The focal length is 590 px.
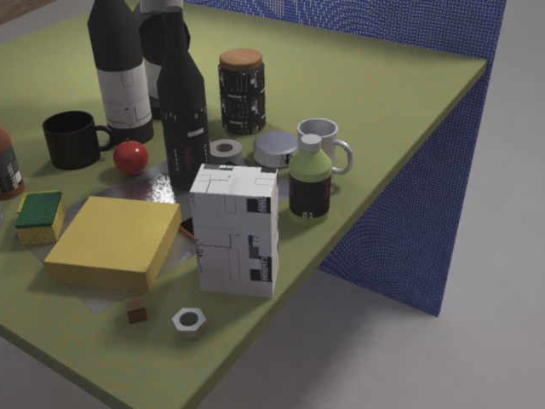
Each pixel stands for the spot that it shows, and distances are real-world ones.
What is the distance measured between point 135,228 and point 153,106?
1.380 feet

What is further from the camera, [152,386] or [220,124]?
[220,124]

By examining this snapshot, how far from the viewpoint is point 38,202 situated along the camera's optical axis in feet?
3.066

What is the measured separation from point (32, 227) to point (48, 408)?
3.358ft

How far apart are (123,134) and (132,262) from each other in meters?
0.393

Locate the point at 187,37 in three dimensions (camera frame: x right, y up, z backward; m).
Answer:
(-0.166, 0.327, -1.160)

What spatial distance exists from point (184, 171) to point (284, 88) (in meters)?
0.448

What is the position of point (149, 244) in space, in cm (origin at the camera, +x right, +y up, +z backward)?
(-17.7, -5.7, -84.8)

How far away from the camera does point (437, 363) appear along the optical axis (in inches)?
71.92

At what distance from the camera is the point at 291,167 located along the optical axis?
2.953 ft

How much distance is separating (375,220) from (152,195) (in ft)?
3.438

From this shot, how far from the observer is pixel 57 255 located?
83.1 cm

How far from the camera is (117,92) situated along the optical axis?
1.083 metres

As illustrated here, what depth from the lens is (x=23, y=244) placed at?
0.907m

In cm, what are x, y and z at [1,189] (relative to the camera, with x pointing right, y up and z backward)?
(-46.0, 2.5, -99.6)

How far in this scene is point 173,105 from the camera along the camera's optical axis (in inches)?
36.59

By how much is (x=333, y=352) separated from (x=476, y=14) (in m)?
1.055

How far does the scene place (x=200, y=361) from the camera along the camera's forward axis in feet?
2.377

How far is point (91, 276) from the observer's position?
822 millimetres
